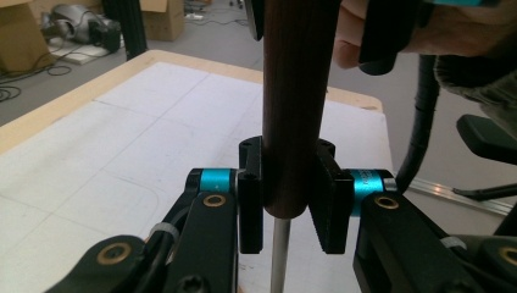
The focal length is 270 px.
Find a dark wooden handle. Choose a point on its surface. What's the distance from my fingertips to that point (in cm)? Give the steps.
Where the fingertips would meet: pixel (281, 163), depth ~ 11.4 cm
Dark wooden handle: pixel (300, 21), depth ~ 6.7 cm
Ahead = object depth - fingertip depth = 6.7 - 11.4 = -4.7 cm
Right of the fingertips ~ 0.1 cm
Down from the fingertips ~ -3.9 cm
Total distance = sqrt(ahead**2 + right**2 + down**2) = sqrt((-4.7)**2 + 0.1**2 + (-3.9)**2) = 6.1 cm
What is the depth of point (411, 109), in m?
1.913
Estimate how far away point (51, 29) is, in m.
1.983
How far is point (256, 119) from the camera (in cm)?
46.1
